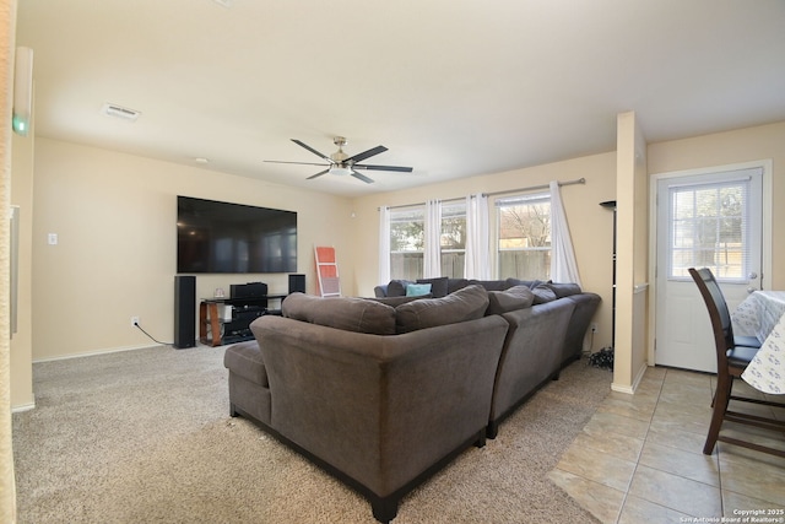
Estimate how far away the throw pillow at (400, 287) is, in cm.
522.7
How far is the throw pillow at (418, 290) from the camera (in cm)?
503.7
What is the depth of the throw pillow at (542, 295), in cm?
289.8
